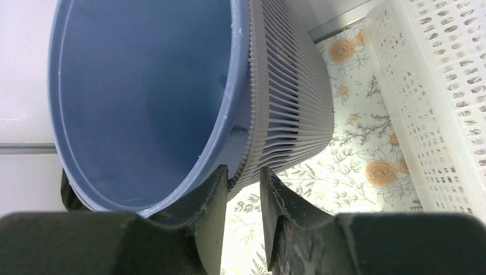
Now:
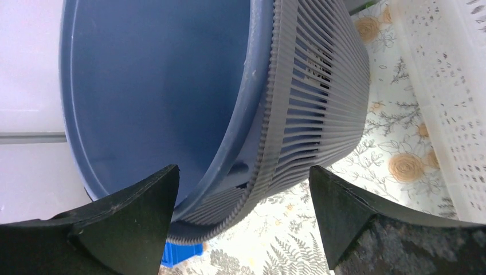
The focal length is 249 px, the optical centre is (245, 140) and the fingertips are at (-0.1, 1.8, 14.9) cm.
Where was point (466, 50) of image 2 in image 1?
[425, 70]
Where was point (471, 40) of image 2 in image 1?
[428, 61]
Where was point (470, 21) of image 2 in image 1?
[427, 46]
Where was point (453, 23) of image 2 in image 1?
[413, 47]
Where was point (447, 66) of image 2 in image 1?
[411, 83]
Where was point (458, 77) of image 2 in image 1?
[420, 92]
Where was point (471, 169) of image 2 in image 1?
[435, 172]
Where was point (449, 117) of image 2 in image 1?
[415, 127]
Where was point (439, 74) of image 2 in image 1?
[405, 90]
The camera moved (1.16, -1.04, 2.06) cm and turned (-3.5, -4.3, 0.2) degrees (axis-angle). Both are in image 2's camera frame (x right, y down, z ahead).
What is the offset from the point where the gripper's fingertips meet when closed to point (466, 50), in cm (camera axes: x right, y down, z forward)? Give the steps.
Match in image 1: (425, 70)
Lens distortion: small
Corrected for the turn = (425, 70) rotated by (3.5, 4.3, -0.2) degrees = (459, 48)
Disparity in x = 459 - 466 = -7 px, too small to triangulate
Estimated depth ≈ 21.5 cm
Right of the camera ≈ 19.4 cm
Down from the camera ≈ -7.9 cm
Offset = (right, down, depth) - fingertips = (19.4, -7.9, 21.5) - (-0.1, 1.8, 14.9) = (19.5, -9.7, 6.6) cm
Between the fingers? no
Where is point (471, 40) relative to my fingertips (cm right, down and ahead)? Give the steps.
Match in image 1: (428, 61)
Lens distortion: small
Corrected for the turn = (428, 61) rotated by (3.5, 4.3, -0.2) degrees = (463, 38)
Disparity in x = 463 - 471 = -8 px, too small to triangulate
Estimated depth ≈ 21.1 cm
Right of the camera ≈ 19.4 cm
Down from the camera ≈ -8.6 cm
Offset = (right, down, depth) - fingertips = (19.4, -8.6, 21.1) - (-0.1, 1.8, 14.9) = (19.5, -10.4, 6.2) cm
Between the fingers? no
